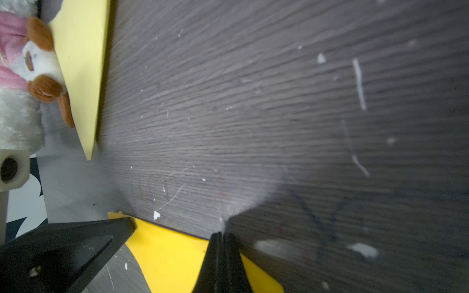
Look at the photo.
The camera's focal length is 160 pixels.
Input: How does the arm need to move the fingertips, in the gripper frame, to reach the pale yellow triangle at (81,64)? Roughly is fine.
Output: 150 mm to the left, 85 mm up and 122 mm forward in the gripper frame.
Input: What planar nudge makes the fingers point straight at the plush at (43,68)? Roughly is fine.
Output: Move 208 mm to the left and 80 mm up.
Input: how much further forward from the fingertips to the plush at (43,68)
Roughly is fine.
Output: Looks like 138 mm.
